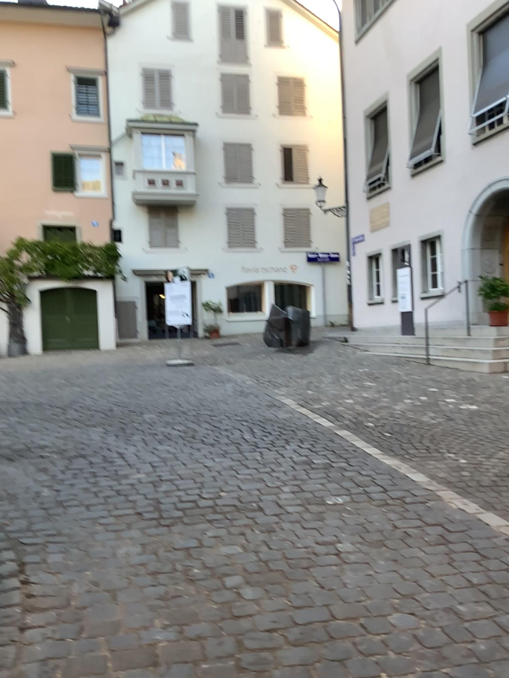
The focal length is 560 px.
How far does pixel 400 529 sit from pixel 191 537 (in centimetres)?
122

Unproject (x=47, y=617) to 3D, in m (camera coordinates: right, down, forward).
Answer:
(-0.86, 1.20, 2.36)

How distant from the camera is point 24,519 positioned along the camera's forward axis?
3500 mm

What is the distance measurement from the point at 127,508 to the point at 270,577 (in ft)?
4.28

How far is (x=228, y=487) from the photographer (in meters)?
4.07

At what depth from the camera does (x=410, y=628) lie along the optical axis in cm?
230

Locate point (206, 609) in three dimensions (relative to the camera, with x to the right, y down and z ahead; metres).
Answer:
(-0.20, 1.20, 2.43)

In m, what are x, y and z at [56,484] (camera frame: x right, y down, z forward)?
(-1.46, 1.14, 4.18)

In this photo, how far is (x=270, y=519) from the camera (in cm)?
347

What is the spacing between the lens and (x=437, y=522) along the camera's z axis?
3.43 m

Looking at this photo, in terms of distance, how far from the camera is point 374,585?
264 centimetres

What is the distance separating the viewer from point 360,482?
419cm

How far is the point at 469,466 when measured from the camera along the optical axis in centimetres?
454

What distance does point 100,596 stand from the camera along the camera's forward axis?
8.32ft
